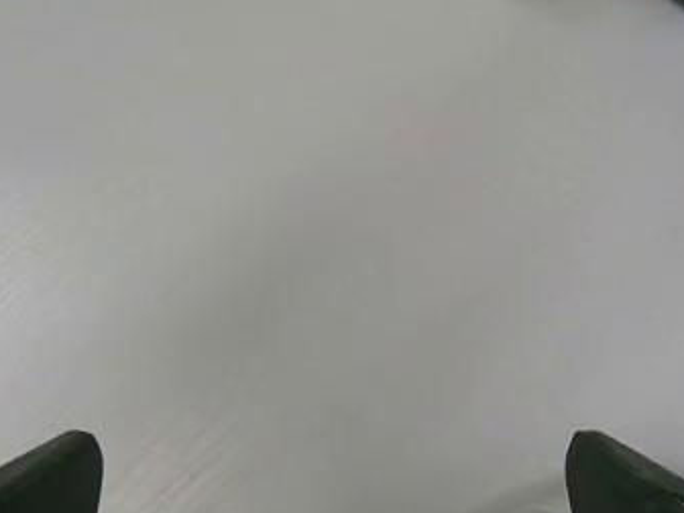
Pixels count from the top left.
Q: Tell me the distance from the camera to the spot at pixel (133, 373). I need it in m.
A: About 0.341 m
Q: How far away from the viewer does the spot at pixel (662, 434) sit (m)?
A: About 0.342 m
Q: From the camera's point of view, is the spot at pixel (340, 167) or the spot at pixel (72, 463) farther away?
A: The spot at pixel (340, 167)
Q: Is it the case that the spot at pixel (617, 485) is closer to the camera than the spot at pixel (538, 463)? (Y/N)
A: Y
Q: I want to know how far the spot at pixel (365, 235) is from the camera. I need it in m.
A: About 0.368 m
